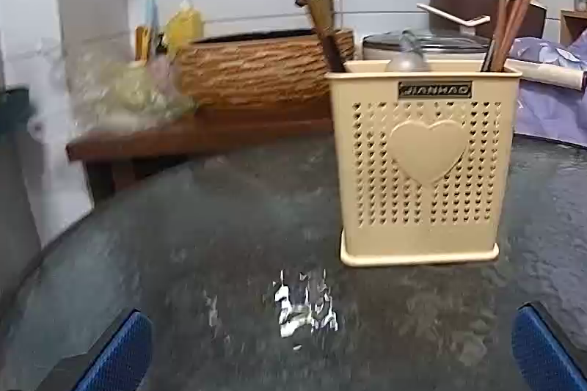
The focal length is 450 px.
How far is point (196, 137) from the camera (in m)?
0.777
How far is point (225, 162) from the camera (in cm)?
61.9
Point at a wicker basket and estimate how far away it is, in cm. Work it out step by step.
Pixel: (254, 70)
Endpoints: (249, 35), (255, 108)
Size in pixels = √((255 - 249)² + (108 - 35)²) = 73 px
Real size ≈ 13.6 cm
Distance from the camera = focal length × real size / size in pixels = 450 × 13.6 / 73 = 83.8 cm
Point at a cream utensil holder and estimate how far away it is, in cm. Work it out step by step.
Pixel: (422, 144)
Endpoints: (338, 164), (508, 157)
Size in pixels = √((508 - 338)² + (164 - 157)²) = 170 px
Real size ≈ 12.9 cm
Distance from the camera = focal length × real size / size in pixels = 450 × 12.9 / 170 = 34.1 cm
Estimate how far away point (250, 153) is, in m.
0.653
